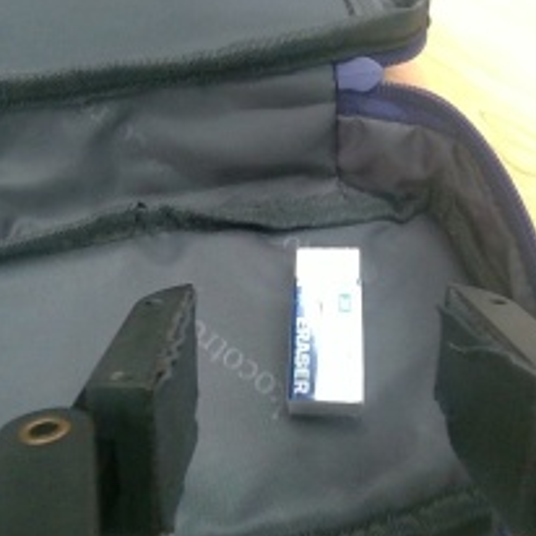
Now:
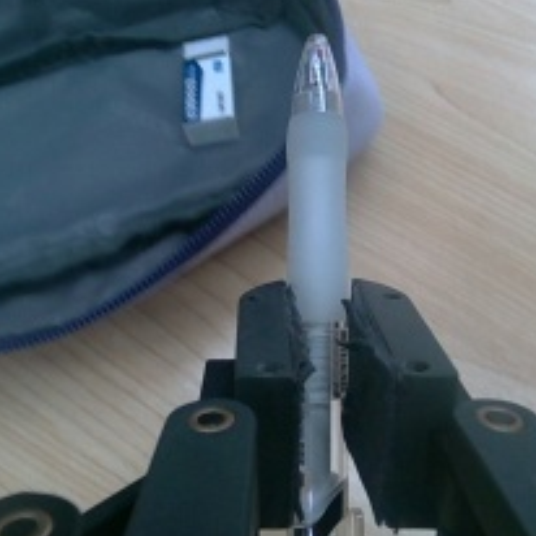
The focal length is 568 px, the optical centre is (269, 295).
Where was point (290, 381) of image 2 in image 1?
on the gripper
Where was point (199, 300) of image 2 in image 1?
out of view
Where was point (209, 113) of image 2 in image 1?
[327, 386]
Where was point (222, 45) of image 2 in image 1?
[351, 261]
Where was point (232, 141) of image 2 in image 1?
[351, 421]
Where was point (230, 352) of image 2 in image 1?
out of view
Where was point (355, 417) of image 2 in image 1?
on the gripper
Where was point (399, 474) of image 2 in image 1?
on the gripper
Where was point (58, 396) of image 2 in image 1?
out of view
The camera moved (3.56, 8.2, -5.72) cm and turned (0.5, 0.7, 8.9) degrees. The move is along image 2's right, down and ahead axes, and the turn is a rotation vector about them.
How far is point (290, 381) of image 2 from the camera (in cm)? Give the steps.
In image 1: it moves with the camera, so can't triangulate
Depth ≈ 7.5 cm
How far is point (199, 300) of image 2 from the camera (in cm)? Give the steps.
In image 1: out of view, so can't triangulate
Depth ≈ 18.2 cm
